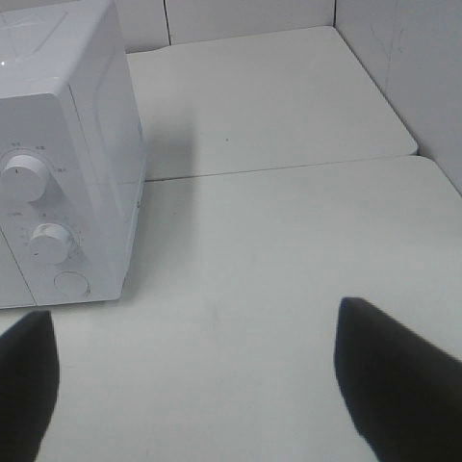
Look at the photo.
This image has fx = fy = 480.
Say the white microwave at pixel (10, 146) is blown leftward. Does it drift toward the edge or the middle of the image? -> The edge.
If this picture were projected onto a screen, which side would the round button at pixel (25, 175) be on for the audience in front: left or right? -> Left.
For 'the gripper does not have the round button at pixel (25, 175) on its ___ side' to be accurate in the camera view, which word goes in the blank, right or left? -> Right.
